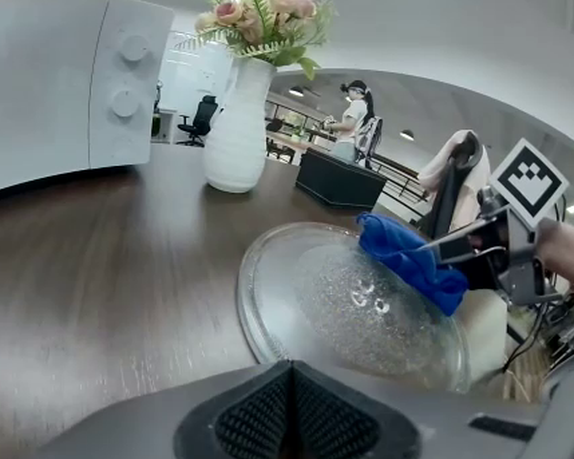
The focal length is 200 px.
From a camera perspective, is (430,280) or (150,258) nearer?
(150,258)

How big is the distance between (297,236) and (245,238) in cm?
6.4

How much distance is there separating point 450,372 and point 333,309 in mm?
135

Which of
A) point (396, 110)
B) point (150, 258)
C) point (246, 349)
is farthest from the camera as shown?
point (396, 110)

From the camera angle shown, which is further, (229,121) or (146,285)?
(229,121)

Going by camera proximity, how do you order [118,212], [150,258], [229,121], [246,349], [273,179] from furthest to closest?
1. [273,179]
2. [229,121]
3. [118,212]
4. [150,258]
5. [246,349]

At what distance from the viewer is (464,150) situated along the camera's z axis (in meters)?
0.63

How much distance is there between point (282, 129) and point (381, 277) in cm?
478.9

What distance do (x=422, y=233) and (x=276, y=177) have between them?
1.602 feet

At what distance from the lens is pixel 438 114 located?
3.25m

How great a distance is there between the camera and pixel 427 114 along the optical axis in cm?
341.4

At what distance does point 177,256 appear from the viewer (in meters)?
0.17

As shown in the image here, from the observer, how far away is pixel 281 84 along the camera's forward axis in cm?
467.2

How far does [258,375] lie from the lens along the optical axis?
0.08m

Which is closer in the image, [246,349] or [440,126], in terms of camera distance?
[246,349]

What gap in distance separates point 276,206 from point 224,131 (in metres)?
0.14

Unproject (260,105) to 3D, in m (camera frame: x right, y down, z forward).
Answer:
(-0.040, -0.191, 0.291)

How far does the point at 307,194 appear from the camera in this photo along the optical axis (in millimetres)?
464

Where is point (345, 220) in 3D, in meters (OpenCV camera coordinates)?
(0.118, -0.020, 0.401)

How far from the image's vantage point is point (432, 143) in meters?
3.52

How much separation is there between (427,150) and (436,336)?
475.2 centimetres

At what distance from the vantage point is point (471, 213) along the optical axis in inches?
26.90

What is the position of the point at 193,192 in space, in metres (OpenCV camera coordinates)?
(-0.142, -0.060, 0.296)
